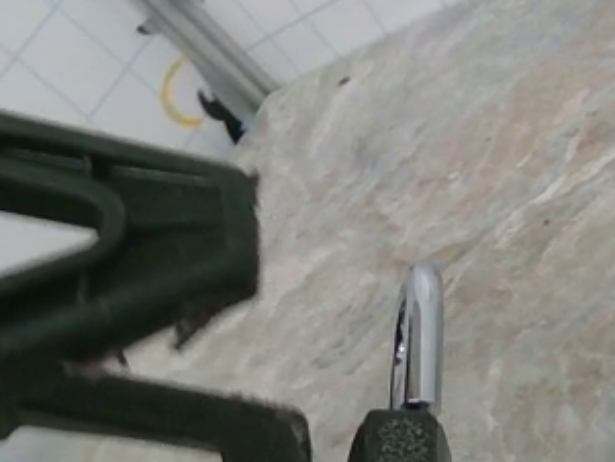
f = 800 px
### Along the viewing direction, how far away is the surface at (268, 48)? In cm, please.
Maybe 86.0 centimetres.

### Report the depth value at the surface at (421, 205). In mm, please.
Looks like 491 millimetres.

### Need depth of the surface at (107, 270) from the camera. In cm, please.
That's 7.9 centimetres.

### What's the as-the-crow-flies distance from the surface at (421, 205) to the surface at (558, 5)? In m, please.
Just about 0.171 metres.

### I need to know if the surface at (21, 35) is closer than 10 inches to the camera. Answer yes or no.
no

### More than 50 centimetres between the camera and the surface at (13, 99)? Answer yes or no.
yes

